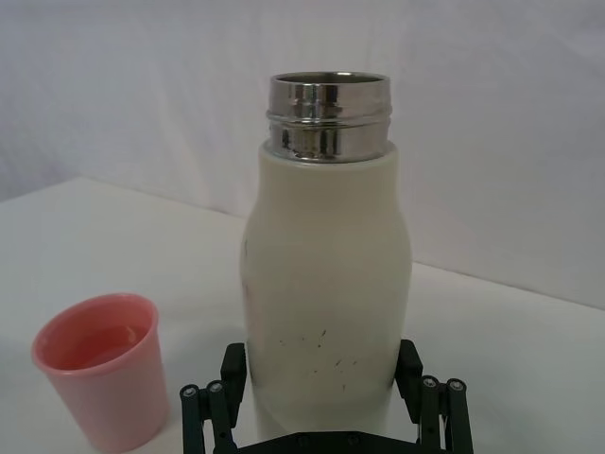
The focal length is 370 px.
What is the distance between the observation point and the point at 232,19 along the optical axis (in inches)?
15.97

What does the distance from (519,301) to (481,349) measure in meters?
0.09

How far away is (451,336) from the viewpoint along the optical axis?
33.0 centimetres

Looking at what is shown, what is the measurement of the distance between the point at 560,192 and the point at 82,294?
0.48 meters

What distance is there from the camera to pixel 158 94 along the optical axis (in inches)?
19.88

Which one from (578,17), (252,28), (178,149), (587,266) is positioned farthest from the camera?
(178,149)

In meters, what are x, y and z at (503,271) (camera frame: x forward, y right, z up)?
(0.390, 0.209, -0.041)

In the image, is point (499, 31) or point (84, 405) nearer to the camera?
point (84, 405)

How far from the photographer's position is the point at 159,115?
0.52 metres

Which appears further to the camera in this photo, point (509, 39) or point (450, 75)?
point (450, 75)

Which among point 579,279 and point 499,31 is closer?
point 499,31

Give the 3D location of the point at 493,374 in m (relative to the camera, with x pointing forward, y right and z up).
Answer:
(0.292, 0.149, -0.112)

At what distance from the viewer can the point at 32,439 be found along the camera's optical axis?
0.811 ft

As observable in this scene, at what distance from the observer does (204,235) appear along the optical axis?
49.8 cm

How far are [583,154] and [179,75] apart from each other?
0.45 metres

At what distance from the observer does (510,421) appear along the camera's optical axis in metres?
0.26

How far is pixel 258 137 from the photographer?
460 millimetres

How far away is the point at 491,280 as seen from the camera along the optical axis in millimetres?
401

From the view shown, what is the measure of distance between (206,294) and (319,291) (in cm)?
29.3

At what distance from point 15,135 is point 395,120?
76.1cm

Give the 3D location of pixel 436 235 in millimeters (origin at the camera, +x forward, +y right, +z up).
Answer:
(407, 143, -2)

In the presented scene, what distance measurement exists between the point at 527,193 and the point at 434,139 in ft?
0.32

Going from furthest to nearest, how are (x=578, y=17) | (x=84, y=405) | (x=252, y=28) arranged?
(x=252, y=28) → (x=578, y=17) → (x=84, y=405)
